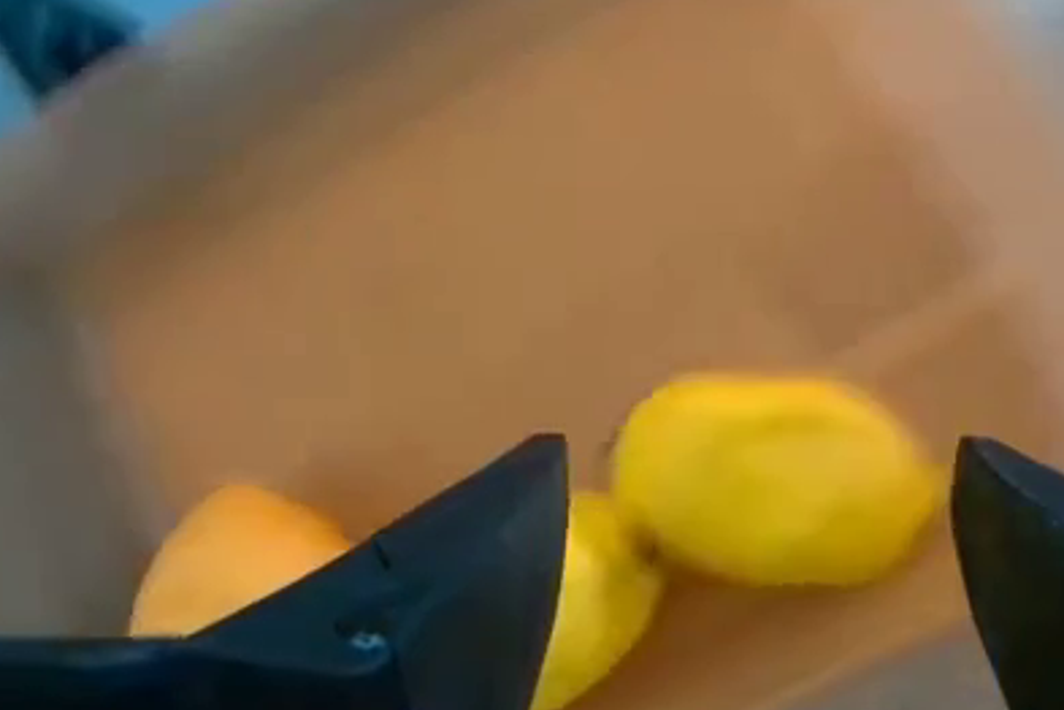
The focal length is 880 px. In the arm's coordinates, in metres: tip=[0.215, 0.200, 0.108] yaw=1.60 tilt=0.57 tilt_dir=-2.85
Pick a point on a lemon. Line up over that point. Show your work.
Lemon: pixel (775, 481)
Going straight down, the gripper lands at: (770, 494)
Offset right in the picture ≈ 0.001 m
Offset up in the picture ≈ 0.003 m
Picture right, in the arm's axes = (cos(yaw), sin(yaw)) = (cos(1.60), sin(1.60)) = (-0.029, 1.000)
Picture up, in the arm's axes = (-sin(yaw), cos(yaw)) = (-1.000, -0.029)
Move = offset right × picture right + offset up × picture up = 0.001 × (-0.029, 1.000) + 0.003 × (-1.000, -0.029) = (-0.003, 0.001) m
Goal = tip + move = (0.215, 0.200) + (-0.003, 0.001) = (0.212, 0.201) m
Length of the move = √((-0.003)² + 0.001²) = 0.003 m
Lined up already (within 0.02 m)? 0.003 < 0.02, so yes
